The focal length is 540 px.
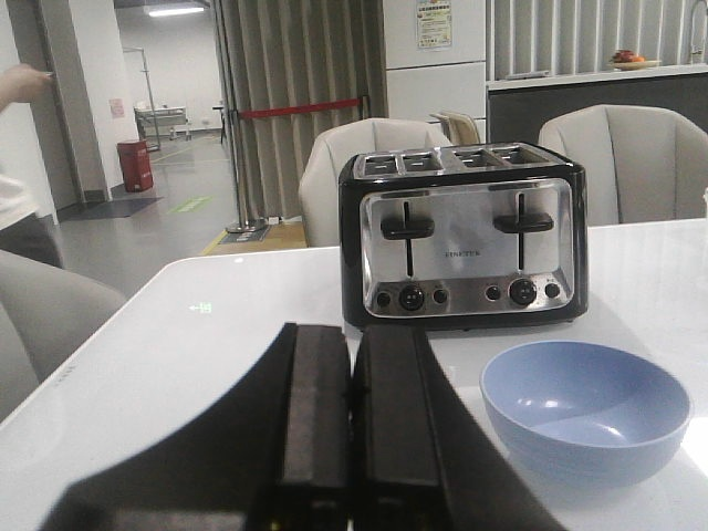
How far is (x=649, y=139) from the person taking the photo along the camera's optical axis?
134.9cm

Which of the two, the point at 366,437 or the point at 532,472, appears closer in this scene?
the point at 366,437

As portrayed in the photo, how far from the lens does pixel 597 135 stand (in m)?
1.374

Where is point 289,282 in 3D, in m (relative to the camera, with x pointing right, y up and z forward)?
(-0.095, -0.061, 0.787)

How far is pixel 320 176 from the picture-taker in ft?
4.772

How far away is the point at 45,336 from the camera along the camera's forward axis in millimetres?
703

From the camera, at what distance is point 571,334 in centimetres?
56.9

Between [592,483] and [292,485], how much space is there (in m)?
0.326

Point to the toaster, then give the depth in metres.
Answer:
(465, 236), 0.558 metres

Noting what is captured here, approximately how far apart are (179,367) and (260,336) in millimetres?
95

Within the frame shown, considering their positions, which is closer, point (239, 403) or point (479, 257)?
point (239, 403)

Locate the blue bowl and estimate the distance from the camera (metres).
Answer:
(583, 406), 0.426 metres

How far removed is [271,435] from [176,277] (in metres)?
0.824

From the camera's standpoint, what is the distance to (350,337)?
60.0 centimetres

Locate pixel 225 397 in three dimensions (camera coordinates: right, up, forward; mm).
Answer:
(-20, -25, 85)

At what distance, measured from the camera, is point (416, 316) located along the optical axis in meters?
0.573

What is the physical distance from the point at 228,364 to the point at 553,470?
342mm

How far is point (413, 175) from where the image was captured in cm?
56.3

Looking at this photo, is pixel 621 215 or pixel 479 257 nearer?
pixel 479 257
